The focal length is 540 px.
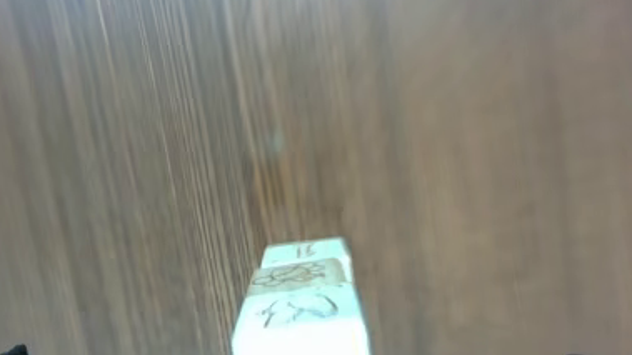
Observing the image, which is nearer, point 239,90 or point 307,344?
point 307,344

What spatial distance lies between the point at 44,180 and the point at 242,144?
0.263ft

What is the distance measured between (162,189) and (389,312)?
10.3 centimetres

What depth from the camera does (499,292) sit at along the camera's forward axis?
22.0 cm

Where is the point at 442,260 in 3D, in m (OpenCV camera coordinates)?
(0.050, 0.033, 0.218)

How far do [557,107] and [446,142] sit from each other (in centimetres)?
4.5

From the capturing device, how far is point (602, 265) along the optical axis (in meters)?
0.220

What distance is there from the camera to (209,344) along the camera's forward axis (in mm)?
219

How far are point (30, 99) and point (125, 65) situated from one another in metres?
0.040

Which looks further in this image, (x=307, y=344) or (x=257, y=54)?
(x=257, y=54)

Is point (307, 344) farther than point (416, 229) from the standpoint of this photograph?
No

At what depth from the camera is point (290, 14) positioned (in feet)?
0.671

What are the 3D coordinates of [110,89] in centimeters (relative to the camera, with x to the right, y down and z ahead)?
(-7.9, -3.4, 20.6)

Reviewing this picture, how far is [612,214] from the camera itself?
218 mm

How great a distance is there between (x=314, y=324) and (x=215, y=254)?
0.320ft

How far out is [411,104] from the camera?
21.0cm

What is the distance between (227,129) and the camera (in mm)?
209

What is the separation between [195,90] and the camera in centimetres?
20.7

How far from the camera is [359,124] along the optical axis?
0.690ft

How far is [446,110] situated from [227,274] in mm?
107

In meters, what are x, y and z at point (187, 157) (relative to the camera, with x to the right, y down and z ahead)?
(-0.050, -0.008, 0.210)
